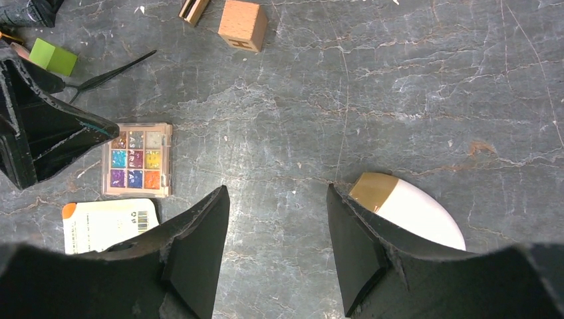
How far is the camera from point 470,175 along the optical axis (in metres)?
0.23

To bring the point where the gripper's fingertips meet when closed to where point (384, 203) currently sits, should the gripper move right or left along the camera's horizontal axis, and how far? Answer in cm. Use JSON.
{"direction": "right", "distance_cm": 7.9}

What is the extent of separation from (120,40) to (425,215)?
326 millimetres

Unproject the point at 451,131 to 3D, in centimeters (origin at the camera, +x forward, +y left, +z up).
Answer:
(22.9, -13.7, 2.3)

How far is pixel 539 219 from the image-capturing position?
0.22 meters

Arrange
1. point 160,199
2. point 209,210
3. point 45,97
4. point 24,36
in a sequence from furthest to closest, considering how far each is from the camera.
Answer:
1. point 24,36
2. point 160,199
3. point 45,97
4. point 209,210

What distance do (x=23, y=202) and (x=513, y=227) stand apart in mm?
474

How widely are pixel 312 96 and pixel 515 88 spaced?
156 millimetres

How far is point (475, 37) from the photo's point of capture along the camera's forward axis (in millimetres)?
225

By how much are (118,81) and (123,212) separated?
13.4 centimetres

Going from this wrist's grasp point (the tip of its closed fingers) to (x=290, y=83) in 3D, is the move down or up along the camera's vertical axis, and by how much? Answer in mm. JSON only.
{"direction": "up", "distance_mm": 85}

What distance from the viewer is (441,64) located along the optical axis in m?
0.23

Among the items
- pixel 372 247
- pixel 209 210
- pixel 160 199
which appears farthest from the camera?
pixel 160 199

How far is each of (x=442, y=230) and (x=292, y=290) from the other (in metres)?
0.13

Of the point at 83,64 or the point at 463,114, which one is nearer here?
the point at 463,114

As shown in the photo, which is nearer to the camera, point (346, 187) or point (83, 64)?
point (346, 187)

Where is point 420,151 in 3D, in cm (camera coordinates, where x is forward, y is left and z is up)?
(23.3, -11.4, 0.8)

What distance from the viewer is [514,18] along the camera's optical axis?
220mm

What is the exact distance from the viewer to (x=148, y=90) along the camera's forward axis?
0.28 m

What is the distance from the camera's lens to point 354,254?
0.310ft

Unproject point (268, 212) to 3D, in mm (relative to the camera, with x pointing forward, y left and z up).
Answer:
(259, 11, -47)

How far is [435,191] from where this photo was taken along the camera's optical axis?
0.758 feet

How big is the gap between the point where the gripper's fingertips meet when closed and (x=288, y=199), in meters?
0.11

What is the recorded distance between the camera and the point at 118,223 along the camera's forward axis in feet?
0.94

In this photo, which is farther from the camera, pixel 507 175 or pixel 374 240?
pixel 507 175

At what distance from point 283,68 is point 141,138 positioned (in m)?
0.15

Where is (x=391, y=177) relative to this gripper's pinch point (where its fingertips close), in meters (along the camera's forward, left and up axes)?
(0.071, -0.087, 0.003)
